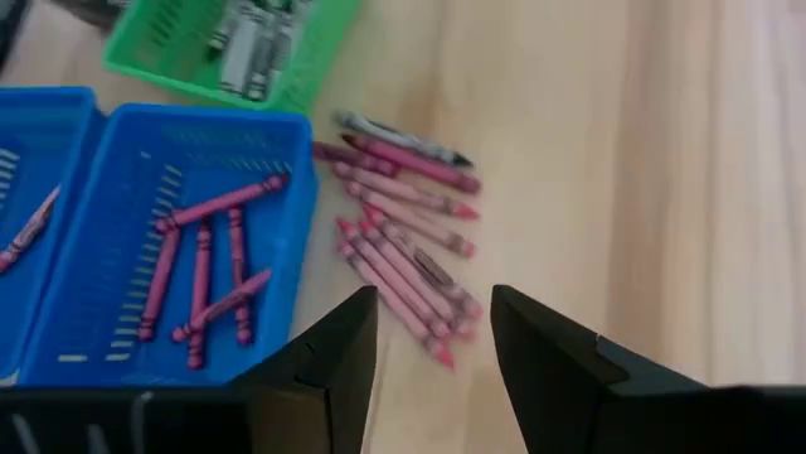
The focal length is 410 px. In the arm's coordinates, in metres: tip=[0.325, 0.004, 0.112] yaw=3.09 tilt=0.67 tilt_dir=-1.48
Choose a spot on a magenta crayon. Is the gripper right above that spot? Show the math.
Magenta crayon: pixel (435, 346)
Where the gripper would land: (444, 328)
Offset right in the picture ~ -0.006 m
Offset up in the picture ~ -0.008 m
Picture right, in the arm's axes = (cos(yaw), sin(yaw)) = (cos(3.09), sin(3.09)) = (-0.999, 0.052)
Picture up, in the arm's axes = (-sin(yaw), cos(yaw)) = (-0.052, -0.999)
Move = offset right * picture right + offset up * picture up = -0.006 * (-0.999, 0.052) + (-0.008) * (-0.052, -0.999) = (0.006, 0.008) m
Goal = tip + move = (0.325, 0.004) + (0.006, 0.008) = (0.331, 0.012) m
Distance to move = sqrt(0.006**2 + 0.008**2) = 0.010 m
Lined up (within 0.02 m)? 0.010 < 0.02, so yes
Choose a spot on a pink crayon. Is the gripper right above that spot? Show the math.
Pink crayon: pixel (391, 187)
Where the gripper would land: (444, 328)
Offset right in the picture ~ -0.028 m
Offset up in the picture ~ 0.081 m
Picture right, in the arm's axes = (cos(yaw), sin(yaw)) = (cos(3.09), sin(3.09)) = (-0.999, 0.052)
Picture up, in the arm's axes = (-sin(yaw), cos(yaw)) = (-0.052, -0.999)
Move = offset right * picture right + offset up * picture up = -0.028 * (-0.999, 0.052) + 0.081 * (-0.052, -0.999) = (0.024, -0.082) m
Goal = tip + move = (0.325, 0.004) + (0.024, -0.082) = (0.349, -0.078) m
Distance to move = sqrt(0.024**2 + (-0.082)**2) = 0.085 m
Lined up (within 0.02 m)? 0.085 >= 0.02, so no
